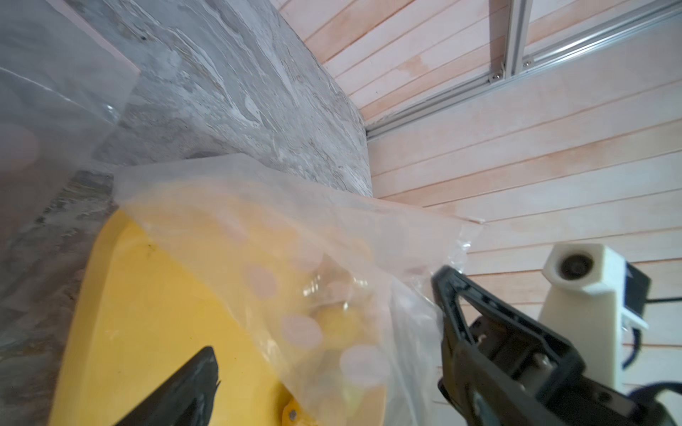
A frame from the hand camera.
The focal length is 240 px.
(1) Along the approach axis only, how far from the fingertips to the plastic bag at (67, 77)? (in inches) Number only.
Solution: 5.1
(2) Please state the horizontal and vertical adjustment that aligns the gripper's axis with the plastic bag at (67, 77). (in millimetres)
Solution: left 188, then up 95
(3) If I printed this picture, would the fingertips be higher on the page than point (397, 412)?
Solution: yes
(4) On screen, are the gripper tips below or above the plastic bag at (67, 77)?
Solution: below
